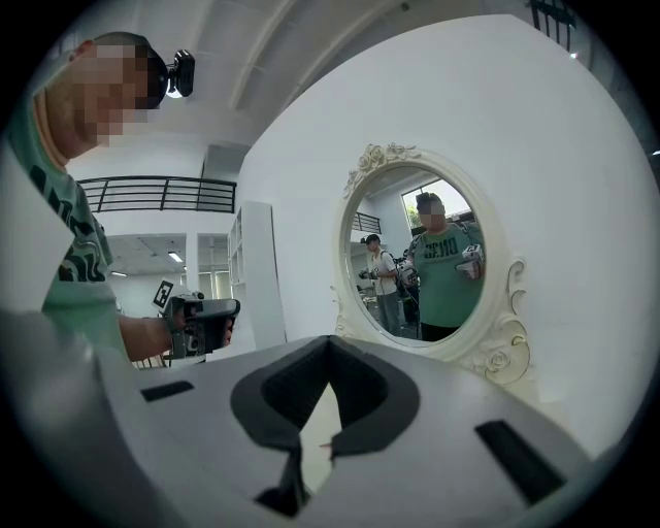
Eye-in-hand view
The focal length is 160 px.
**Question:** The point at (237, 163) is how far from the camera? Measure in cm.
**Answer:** That's 325.0 centimetres.

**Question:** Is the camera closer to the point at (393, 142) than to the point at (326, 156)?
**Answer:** yes

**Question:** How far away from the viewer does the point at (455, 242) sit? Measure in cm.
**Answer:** It's roughly 34.1 centimetres from the lens.

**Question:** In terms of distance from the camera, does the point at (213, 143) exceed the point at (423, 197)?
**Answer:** yes

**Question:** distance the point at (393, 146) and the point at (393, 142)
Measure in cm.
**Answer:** ~1.9 centimetres

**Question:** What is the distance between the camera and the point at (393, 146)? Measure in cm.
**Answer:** 38.7 centimetres from the camera.

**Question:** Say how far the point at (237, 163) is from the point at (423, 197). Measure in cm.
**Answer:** approx 449.0 centimetres

